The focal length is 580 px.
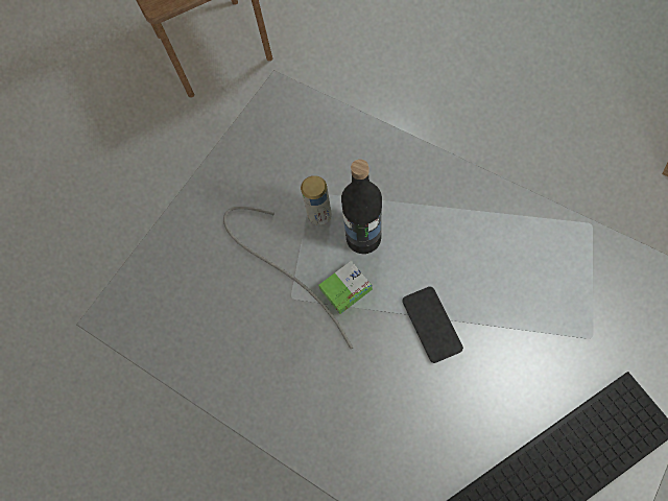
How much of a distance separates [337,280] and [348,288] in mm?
28

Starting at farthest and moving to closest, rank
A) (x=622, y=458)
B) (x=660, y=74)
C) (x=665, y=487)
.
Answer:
(x=660, y=74) → (x=665, y=487) → (x=622, y=458)

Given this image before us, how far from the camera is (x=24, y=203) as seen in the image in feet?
7.754

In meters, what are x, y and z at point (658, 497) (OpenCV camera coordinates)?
(1.011, 0.770, 1.802)

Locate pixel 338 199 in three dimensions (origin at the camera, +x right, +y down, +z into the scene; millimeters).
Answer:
(10, -113, 1287)

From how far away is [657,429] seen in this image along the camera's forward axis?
3.446 ft

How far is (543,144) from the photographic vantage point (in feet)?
7.540

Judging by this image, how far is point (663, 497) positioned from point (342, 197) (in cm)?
151.8

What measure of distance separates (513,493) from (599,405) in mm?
231

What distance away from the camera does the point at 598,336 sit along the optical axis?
1137mm

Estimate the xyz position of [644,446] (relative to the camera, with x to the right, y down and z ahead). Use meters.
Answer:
(0.560, 0.353, 1.041)

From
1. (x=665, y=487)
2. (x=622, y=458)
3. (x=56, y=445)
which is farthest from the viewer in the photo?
(x=56, y=445)

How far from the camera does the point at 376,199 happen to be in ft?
3.457

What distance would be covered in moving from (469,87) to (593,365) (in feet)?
5.230

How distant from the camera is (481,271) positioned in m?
1.201

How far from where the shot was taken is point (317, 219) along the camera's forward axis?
123.5 cm

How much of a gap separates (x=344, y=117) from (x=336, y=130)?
0.042 meters

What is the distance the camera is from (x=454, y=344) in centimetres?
114.0

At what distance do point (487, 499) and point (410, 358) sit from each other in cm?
28.5

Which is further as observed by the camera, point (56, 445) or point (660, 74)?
point (660, 74)

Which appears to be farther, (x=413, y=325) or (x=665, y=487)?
(x=665, y=487)

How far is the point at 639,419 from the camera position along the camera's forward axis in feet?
3.484
